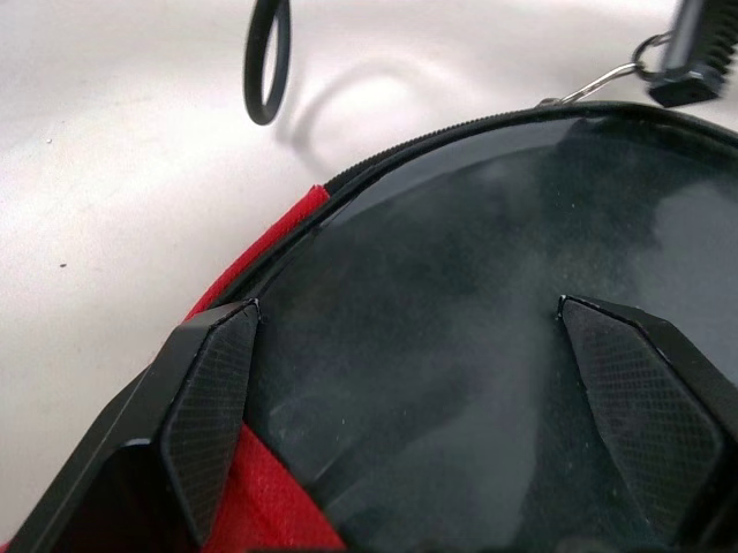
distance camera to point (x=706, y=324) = 4 in
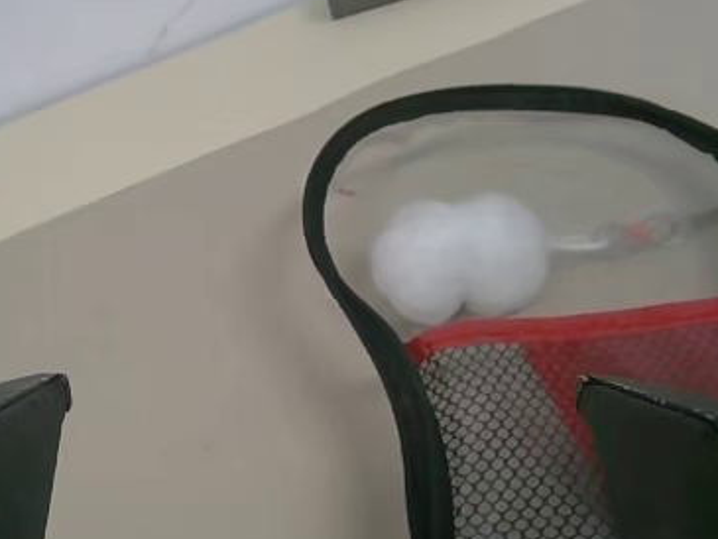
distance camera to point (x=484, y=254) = 11 in
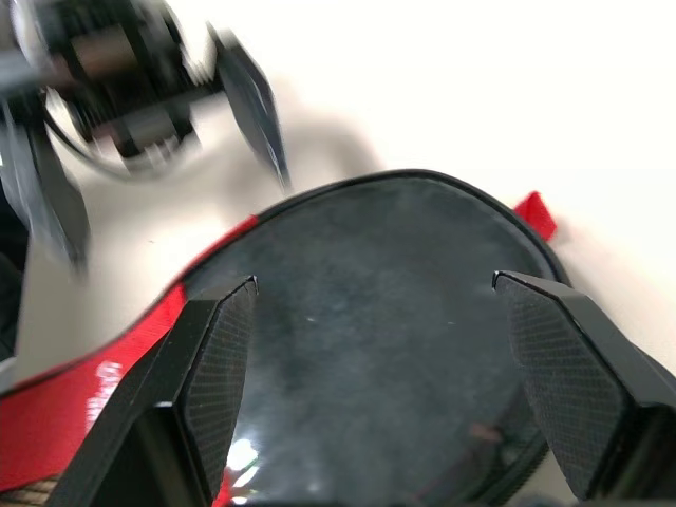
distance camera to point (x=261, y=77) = 6 in
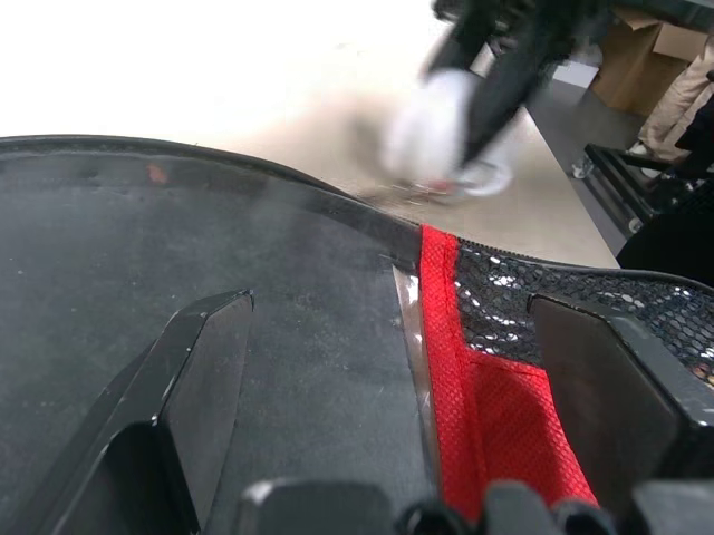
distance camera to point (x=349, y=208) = 6 in
